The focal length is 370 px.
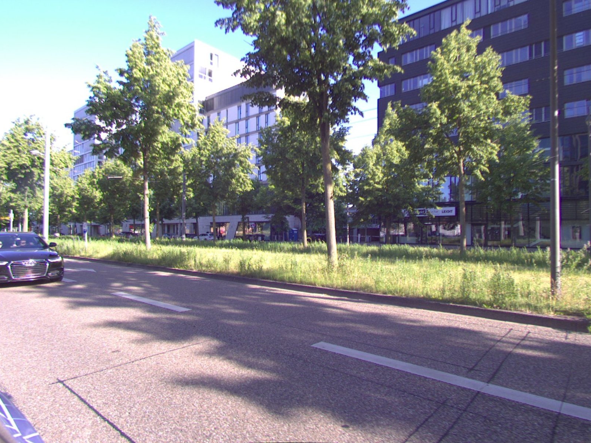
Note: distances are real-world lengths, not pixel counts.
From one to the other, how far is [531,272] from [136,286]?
40.7 ft

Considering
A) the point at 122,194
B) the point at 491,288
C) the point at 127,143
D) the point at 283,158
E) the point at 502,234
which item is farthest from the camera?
the point at 122,194

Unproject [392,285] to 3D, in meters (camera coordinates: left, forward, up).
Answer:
(-2.09, 7.95, -1.33)

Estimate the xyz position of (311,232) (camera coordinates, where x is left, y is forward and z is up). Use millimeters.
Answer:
(-2989, 69804, -2075)

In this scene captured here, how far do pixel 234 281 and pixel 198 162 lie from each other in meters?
22.9

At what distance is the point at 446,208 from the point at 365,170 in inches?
623

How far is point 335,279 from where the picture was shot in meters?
9.13

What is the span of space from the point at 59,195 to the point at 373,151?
4796cm

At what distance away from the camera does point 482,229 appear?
40766 mm

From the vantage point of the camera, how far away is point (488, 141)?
55.9 ft

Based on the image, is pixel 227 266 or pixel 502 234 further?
pixel 502 234

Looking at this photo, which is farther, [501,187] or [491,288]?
[501,187]

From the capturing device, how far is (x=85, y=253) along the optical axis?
19.4 metres

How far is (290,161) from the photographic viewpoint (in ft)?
75.7

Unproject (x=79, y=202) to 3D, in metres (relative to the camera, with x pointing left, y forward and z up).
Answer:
(29.53, 50.33, 2.61)

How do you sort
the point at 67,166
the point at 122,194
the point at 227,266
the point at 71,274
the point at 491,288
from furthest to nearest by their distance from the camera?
the point at 122,194 > the point at 67,166 > the point at 71,274 > the point at 227,266 > the point at 491,288

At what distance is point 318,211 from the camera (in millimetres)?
38118

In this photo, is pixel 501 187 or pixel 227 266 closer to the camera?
pixel 227 266

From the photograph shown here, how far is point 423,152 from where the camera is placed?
66.5 ft

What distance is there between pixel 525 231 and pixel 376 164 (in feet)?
67.2

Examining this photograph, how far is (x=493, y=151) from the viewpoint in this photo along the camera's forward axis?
67.5 feet

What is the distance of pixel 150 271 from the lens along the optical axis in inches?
527

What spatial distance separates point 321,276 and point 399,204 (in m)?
23.1
